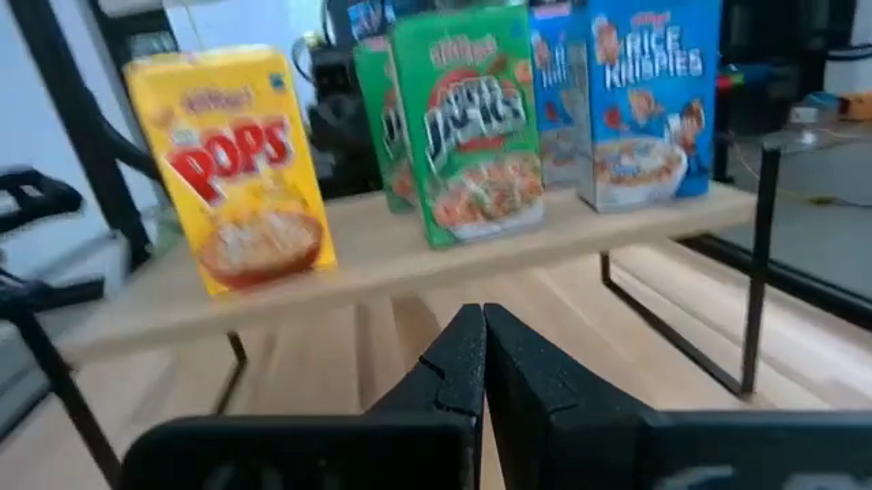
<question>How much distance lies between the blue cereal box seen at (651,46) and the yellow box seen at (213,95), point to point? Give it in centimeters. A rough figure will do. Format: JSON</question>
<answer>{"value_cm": 25}</answer>
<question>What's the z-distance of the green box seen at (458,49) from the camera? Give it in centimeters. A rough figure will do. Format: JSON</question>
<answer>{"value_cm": 24}</answer>
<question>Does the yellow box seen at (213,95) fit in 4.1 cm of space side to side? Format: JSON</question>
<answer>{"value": false}</answer>
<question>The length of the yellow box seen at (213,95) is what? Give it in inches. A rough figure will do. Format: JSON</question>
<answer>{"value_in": 5}</answer>
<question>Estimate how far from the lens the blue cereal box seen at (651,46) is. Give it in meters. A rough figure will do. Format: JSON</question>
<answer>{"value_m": 0.25}</answer>
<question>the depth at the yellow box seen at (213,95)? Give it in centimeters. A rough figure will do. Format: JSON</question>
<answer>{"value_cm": 23}</answer>
